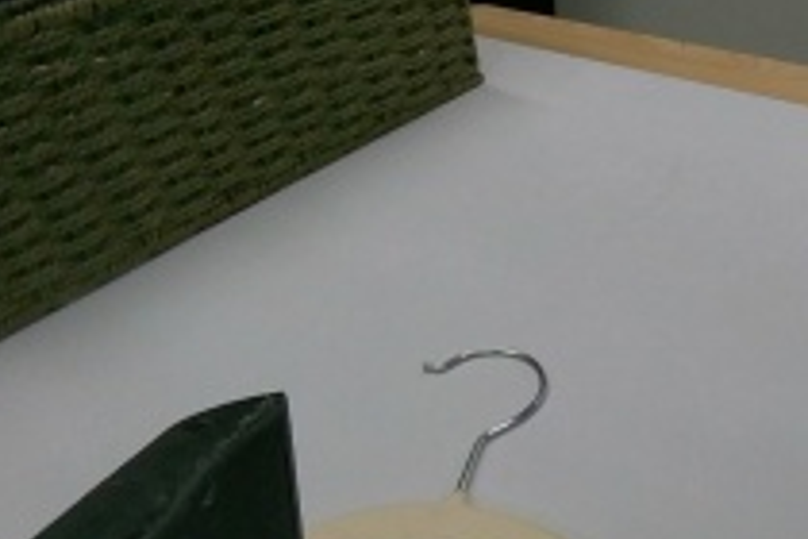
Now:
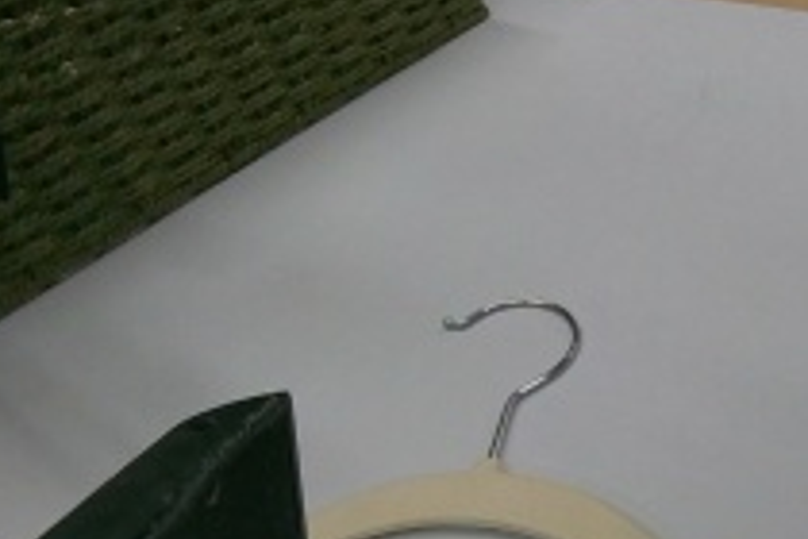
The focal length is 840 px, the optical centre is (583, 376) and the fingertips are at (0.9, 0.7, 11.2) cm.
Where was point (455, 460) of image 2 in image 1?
[427, 491]
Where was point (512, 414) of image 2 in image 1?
[481, 453]
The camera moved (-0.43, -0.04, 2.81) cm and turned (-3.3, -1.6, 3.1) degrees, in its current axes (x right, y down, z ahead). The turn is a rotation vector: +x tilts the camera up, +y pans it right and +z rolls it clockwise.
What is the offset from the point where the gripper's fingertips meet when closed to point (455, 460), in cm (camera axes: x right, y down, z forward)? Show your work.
Match in image 1: (427, 491)
Lens distortion: small, but the point shifts too little to triangulate reliably
Estimated depth ≈ 26.0 cm
Right of the camera = (x - centre x) * depth / focal length = (455 - 583) * 26.0 / 840 = -4.0 cm
Down from the camera = (y - centre y) * depth / focal length = (460 - 376) * 26.0 / 840 = 2.6 cm
From the fingertips = (right, down, depth) - fingertips = (-4.0, 2.6, 26.0) - (0.9, 0.7, 11.2) = (-4.9, 1.9, 14.8) cm
If I closed now, would that point be between the fingertips? no
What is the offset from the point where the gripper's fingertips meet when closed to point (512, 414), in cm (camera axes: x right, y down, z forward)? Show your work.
Match in image 1: (481, 453)
Lens distortion: small
Corrected for the turn = (481, 453) rotated by (3.3, 1.6, -3.1) degrees = (508, 409)
Shift in y = 409 - 414 = -5 px, too small to triangulate
Estimated depth ≈ 26.9 cm
Right of the camera = (x - centre x) * depth / focal length = (512 - 583) * 26.9 / 840 = -2.3 cm
Down from the camera = (y - centre y) * depth / focal length = (414 - 376) * 26.9 / 840 = 1.2 cm
From the fingertips = (right, down, depth) - fingertips = (-2.3, 1.2, 26.9) - (0.9, 0.7, 11.2) = (-3.2, 0.5, 15.7) cm
If I closed now, would that point be between the fingertips? no
